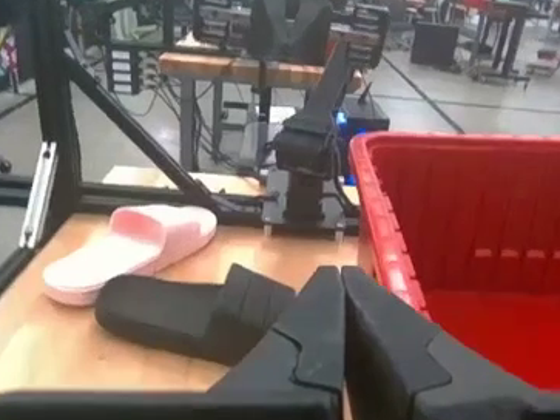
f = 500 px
Query: How far is the surface at (540, 87) to the surface at (56, 295), in meters?
Result: Roughly 6.121 m
Query: How far is the surface at (227, 343) to the surface at (329, 306), in meters?
Result: Roughly 0.422 m
Query: How far is the surface at (503, 181) to the surface at (366, 149), in meters?
Result: Roughly 0.169 m
Query: the depth at the surface at (366, 149), in meters?
Result: Roughly 0.513 m
